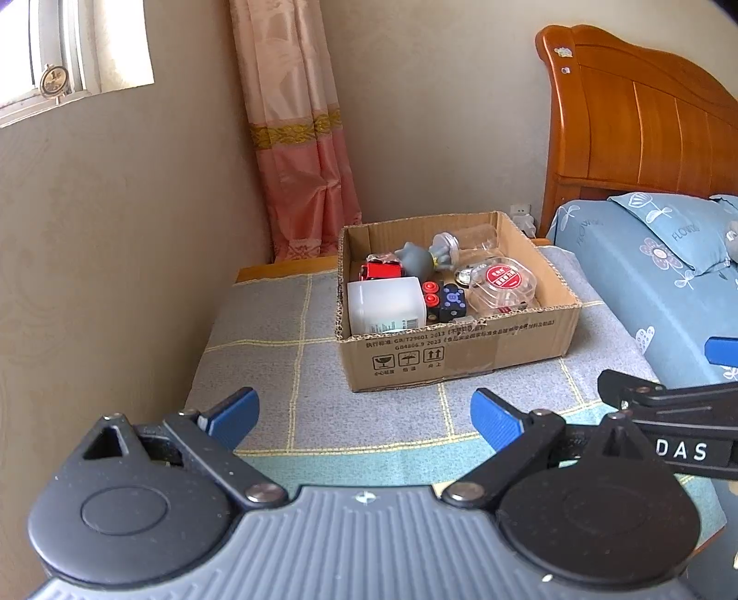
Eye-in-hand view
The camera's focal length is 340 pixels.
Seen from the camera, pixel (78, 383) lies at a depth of 10 inches.
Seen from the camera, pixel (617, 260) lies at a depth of 27 inches.
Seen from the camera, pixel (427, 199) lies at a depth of 46 inches.
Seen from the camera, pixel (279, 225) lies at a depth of 35 inches.
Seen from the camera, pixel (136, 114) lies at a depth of 13 inches.
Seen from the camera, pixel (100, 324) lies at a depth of 11 inches.
